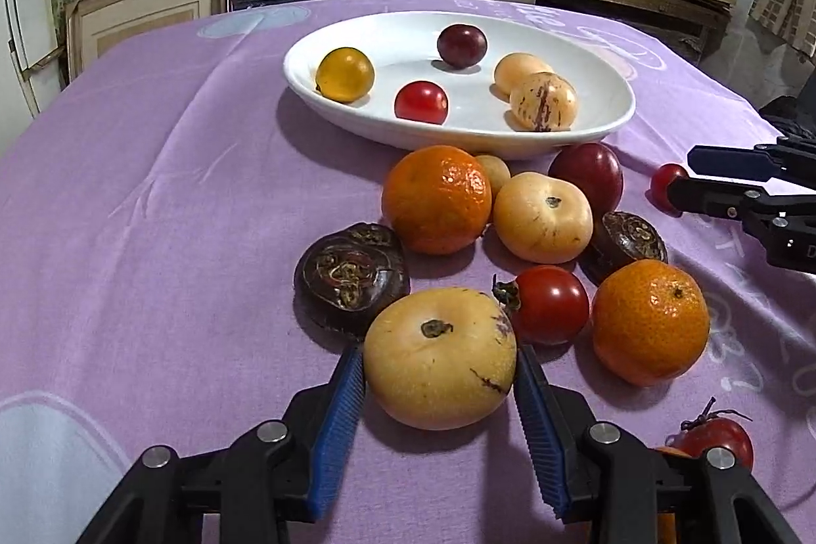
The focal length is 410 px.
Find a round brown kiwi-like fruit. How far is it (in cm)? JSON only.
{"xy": [622, 236], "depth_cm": 16.7}
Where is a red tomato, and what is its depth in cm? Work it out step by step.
Pixel: (545, 302)
Edge pixels: (533, 267), (553, 345)
Apparent size = √((553 − 533)² + (345 − 267)²) = 81 px
True size ≈ 2.9 cm
Distance from the camera = focal length × true size ÷ apparent size = 410 × 2.9 ÷ 81 = 14.7 cm
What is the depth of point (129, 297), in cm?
14.5
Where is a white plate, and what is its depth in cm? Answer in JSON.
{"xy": [399, 44], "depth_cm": 33.3}
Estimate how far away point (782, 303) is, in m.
0.18
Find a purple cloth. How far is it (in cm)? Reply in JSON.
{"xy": [104, 308], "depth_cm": 13.8}
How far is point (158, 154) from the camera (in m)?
0.22
